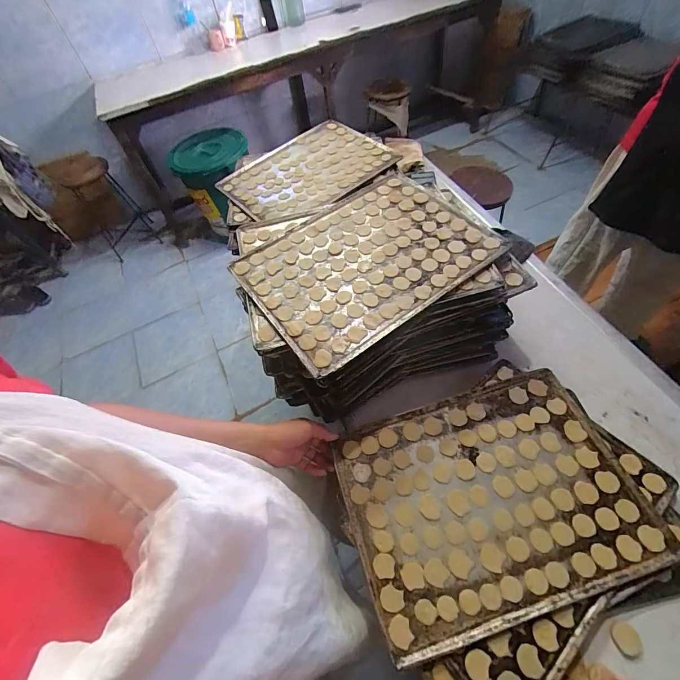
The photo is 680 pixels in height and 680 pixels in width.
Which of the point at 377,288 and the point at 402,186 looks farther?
the point at 402,186

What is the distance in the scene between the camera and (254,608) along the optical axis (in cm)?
27.8

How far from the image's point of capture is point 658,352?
1.298 meters

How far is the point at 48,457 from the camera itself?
0.608 ft

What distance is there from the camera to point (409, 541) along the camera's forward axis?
0.537 metres

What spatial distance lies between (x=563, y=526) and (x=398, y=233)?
0.581m

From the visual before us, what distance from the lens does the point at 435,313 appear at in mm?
591

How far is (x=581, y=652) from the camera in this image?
0.454 metres

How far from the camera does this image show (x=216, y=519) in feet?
0.702

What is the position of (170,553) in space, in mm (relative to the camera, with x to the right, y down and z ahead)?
(-87, 109, 173)

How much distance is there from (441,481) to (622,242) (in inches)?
37.51

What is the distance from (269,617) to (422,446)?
39.2 centimetres

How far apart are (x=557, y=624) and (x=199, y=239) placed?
8.502 feet

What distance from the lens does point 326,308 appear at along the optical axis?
1.960 ft

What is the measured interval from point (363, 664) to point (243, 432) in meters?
1.078

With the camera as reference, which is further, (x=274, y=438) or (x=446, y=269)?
(x=446, y=269)

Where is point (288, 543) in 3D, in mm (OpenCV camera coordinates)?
(-53, 210, 351)

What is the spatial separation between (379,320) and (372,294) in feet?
0.195

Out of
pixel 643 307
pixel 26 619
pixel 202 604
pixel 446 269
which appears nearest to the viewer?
pixel 26 619

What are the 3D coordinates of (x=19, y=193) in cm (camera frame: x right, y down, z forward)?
(-196.2, -89.6, 208.0)

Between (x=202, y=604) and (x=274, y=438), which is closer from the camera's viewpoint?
(x=202, y=604)

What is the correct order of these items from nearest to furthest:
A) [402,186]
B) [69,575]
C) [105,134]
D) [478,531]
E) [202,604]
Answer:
[69,575]
[202,604]
[478,531]
[402,186]
[105,134]

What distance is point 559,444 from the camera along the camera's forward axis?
0.595m
